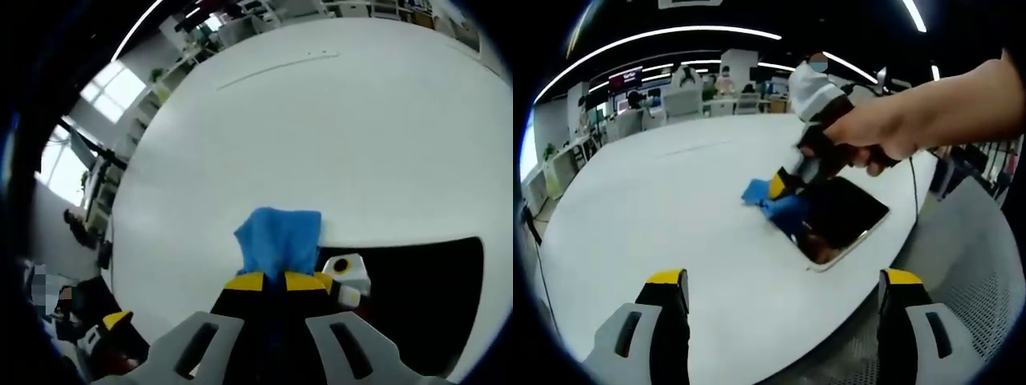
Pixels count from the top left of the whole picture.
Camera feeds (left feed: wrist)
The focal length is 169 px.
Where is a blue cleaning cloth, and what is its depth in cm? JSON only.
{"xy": [278, 241], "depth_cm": 11.2}
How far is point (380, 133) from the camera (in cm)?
14.3
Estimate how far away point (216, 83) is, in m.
0.397
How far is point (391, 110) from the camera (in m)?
0.145
